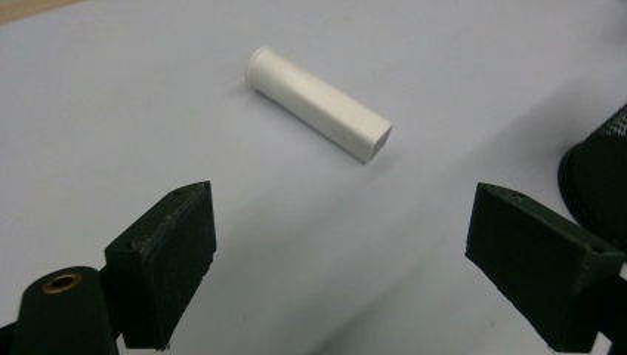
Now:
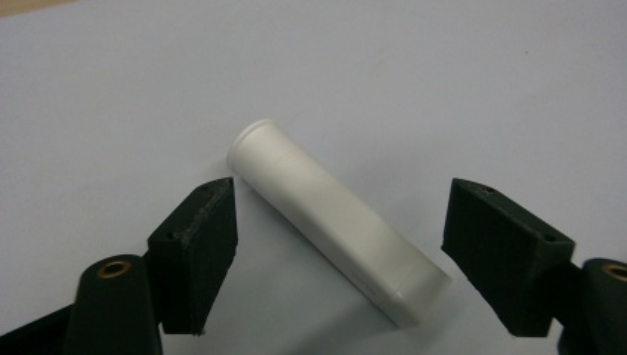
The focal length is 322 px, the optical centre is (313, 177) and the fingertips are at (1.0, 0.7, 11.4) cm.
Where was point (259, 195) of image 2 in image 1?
[268, 101]
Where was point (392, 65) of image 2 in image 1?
[357, 16]
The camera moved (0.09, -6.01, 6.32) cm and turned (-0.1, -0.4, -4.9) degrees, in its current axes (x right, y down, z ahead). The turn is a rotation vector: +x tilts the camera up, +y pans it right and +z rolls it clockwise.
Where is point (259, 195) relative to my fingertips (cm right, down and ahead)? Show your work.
In image 1: (268, 101)
Lens distortion: small
Without the rotation = (268, 101) rotated by (0.1, 0.4, 4.9) degrees = (277, 97)
Shift in y = 97 - 195 = -98 px
Pixels from centre = 97 - 177 = -80 px
Depth = (focal length * move down - pixels from centre * move ahead) / shift = (322 * (-6.01) - (-80) * 6.32) / (-98) = (-1935.22 - (-505.6)) / (-98) = -1429.62 / (-98) = 14.6 cm
Right of the camera = (x - centre x) * depth / focal length = (259 - 313) * 14.6 / 322 = -2.4 cm
Down from the camera = (y - centre y) * depth / focal length = (195 - 177) * 14.6 / 322 = 0.8 cm
Offset = (right, down, depth) - fingertips = (-2.4, 0.8, 14.6) - (1.0, 0.7, 11.4) = (-3.4, 0.1, 3.2) cm
If I closed now, would that point be between the fingertips? no
